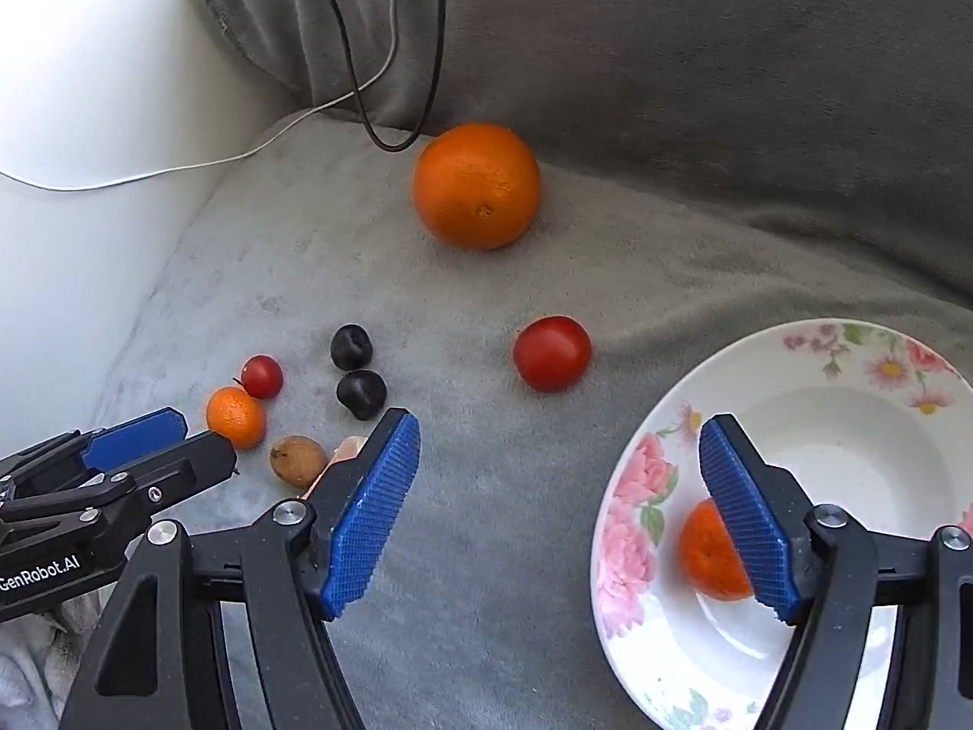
With y measured downward from the top of the image, whose center has the higher y number, the larger red tomato at (x=554, y=346) or the brown fruit at (x=298, y=457)?
Answer:
the brown fruit
If the larger red tomato at (x=554, y=346) is struck on the side facing away from the brown fruit at (x=298, y=457), which way does it get knocked from the camera's view, left or right?
Answer:
left
Seen from the camera, in which direction would pushing the larger red tomato at (x=554, y=346) sideways never bring it nearer to the brown fruit at (x=298, y=457): left or right?
Answer:
right
To bring the floral plate at (x=880, y=429) to the middle of the view, should the viewport pan left or right?
Answer:
right
